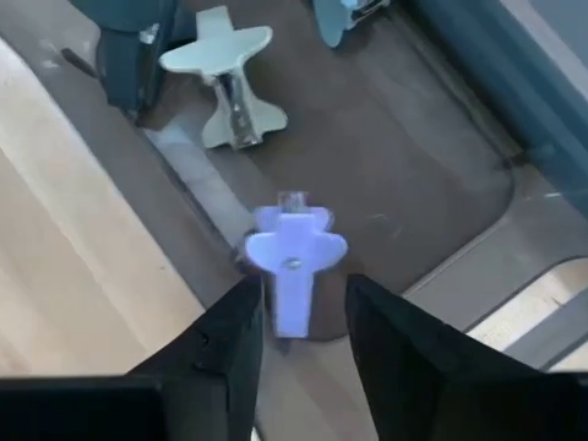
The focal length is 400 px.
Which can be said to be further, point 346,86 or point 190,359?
point 346,86

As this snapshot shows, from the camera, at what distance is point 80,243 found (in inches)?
6.77

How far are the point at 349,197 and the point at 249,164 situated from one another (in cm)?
4.6

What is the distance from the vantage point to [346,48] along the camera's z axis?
177mm

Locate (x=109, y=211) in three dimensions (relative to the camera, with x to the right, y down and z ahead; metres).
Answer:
(-0.082, -0.004, 0.173)

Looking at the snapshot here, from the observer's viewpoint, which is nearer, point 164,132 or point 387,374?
point 387,374

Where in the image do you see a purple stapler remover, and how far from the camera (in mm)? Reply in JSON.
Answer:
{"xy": [292, 259], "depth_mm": 124}

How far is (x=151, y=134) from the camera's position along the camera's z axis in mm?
175

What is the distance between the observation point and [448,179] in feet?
0.573

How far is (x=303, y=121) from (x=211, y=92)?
0.142ft

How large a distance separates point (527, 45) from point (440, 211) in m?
0.068

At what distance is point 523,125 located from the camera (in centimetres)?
16.6

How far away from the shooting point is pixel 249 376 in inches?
3.13

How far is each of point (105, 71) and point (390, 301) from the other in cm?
12.7

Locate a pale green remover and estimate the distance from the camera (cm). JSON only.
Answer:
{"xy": [222, 55], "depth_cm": 13.1}

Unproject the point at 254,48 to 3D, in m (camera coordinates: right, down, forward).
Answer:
(-0.013, -0.057, 0.132)

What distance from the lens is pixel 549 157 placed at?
164 millimetres

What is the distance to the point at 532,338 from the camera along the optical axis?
171mm
